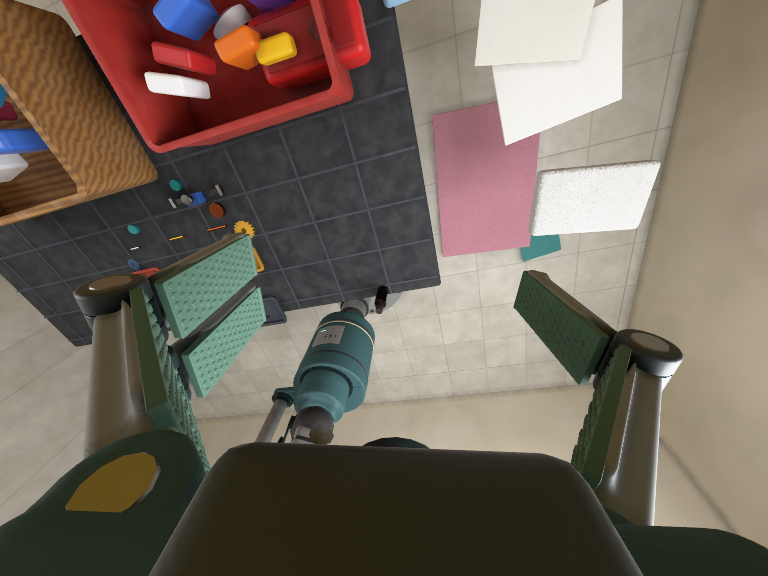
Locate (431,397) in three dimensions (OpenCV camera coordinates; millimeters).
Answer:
(425, 979, 2473)

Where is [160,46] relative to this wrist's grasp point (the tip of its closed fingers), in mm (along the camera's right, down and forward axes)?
(-512, -549, 455)

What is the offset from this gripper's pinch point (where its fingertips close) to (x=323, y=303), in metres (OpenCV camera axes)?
(-0.257, 0.067, 0.989)

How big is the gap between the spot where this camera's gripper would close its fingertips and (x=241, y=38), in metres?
0.735

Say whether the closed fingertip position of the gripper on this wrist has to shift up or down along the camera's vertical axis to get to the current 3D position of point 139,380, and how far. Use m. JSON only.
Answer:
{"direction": "down", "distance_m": 0.022}

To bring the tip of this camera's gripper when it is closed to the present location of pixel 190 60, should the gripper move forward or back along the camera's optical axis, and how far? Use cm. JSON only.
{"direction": "forward", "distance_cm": 46.8}

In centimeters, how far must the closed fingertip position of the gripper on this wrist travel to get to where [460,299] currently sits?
183.9

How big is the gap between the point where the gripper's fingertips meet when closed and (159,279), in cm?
11.3

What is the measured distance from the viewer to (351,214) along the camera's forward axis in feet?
3.141

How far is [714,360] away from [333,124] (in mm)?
1997

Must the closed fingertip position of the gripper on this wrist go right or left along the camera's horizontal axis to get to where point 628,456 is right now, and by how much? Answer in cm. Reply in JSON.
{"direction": "right", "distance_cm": 6.1}

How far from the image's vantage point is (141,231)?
3.496ft

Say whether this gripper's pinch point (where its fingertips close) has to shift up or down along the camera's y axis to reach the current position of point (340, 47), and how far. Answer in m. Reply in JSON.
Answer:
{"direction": "up", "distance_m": 0.544}

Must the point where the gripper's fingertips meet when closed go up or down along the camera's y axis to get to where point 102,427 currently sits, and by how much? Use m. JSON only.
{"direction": "down", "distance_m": 0.031}

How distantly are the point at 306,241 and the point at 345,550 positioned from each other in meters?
1.068

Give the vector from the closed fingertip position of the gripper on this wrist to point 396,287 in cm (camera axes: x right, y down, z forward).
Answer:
(4.7, 0.0, 92.0)

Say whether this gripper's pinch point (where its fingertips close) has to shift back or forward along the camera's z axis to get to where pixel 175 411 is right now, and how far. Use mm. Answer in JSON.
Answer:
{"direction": "back", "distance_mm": 116}

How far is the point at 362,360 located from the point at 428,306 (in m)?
0.965

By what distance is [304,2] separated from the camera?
60.4cm

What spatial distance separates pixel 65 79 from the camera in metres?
0.729
